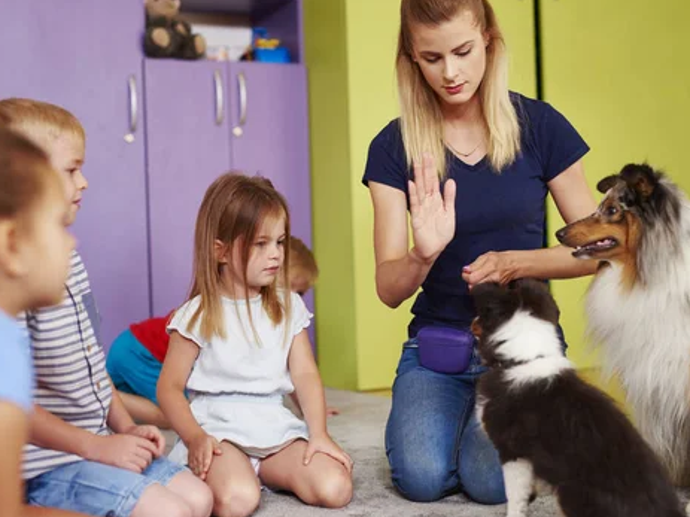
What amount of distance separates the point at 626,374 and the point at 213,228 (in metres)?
1.08

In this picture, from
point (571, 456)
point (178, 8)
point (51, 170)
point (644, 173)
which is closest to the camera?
point (51, 170)

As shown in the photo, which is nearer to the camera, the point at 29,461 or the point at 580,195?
the point at 29,461

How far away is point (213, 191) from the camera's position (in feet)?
7.79

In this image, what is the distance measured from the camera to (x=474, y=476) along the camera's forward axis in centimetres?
222

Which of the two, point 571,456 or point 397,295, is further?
point 397,295

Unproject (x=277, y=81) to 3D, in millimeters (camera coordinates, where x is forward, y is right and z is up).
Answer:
(4204, -306, 809)

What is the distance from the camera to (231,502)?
210cm

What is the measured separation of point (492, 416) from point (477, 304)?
0.78 feet

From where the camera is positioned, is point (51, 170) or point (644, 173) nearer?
point (51, 170)

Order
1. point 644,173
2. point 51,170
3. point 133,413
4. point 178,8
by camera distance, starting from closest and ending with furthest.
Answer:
1. point 51,170
2. point 644,173
3. point 133,413
4. point 178,8

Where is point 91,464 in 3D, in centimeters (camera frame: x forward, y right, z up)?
(183, -50, -41)

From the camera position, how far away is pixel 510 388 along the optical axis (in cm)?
185

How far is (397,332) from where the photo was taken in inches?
161

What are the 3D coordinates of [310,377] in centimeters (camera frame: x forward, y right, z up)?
(236, -9, -30)

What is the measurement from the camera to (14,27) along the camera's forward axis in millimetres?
3683

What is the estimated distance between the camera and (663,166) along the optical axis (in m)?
4.71

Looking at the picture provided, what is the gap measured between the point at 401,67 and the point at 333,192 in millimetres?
1642

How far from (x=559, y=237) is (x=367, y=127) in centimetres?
192

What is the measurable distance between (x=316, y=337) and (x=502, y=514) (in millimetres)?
2287

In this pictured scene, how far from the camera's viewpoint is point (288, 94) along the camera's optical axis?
4.23 metres

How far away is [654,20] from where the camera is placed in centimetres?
469

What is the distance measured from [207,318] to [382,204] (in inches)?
23.6
